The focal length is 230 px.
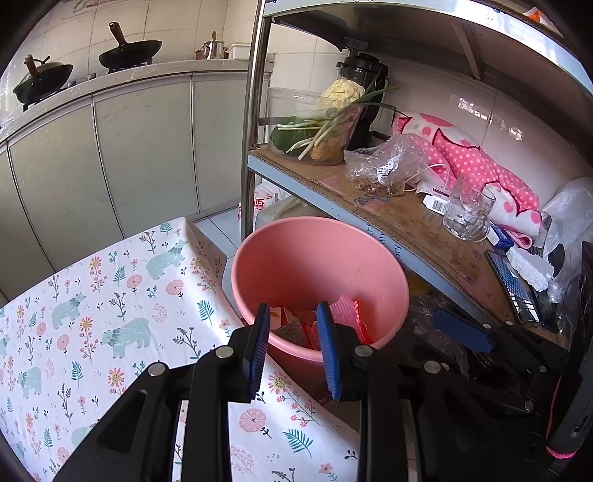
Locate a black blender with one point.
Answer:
[365, 85]

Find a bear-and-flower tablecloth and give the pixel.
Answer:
(93, 297)

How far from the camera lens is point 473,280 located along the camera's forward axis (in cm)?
25.1

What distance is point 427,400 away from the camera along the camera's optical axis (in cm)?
5.1

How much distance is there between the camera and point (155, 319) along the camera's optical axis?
204mm

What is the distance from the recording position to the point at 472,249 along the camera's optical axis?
0.303m

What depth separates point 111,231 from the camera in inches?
28.99

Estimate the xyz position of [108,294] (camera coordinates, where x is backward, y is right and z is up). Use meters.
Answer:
(-0.208, -0.228, -0.051)

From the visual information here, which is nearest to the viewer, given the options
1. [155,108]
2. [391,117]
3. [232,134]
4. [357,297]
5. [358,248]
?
[358,248]

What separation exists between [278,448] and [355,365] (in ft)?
0.436

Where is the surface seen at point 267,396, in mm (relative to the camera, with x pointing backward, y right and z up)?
(-163, -23, -120)

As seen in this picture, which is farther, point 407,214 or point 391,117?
point 391,117

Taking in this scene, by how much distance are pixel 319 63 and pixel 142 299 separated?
3.034 ft

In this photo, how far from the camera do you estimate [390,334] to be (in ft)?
0.703

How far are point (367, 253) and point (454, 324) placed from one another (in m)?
0.212

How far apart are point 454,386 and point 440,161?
0.516 metres

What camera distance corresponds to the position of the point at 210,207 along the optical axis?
107.9 centimetres

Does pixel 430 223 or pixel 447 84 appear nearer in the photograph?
pixel 430 223

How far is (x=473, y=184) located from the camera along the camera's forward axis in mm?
371
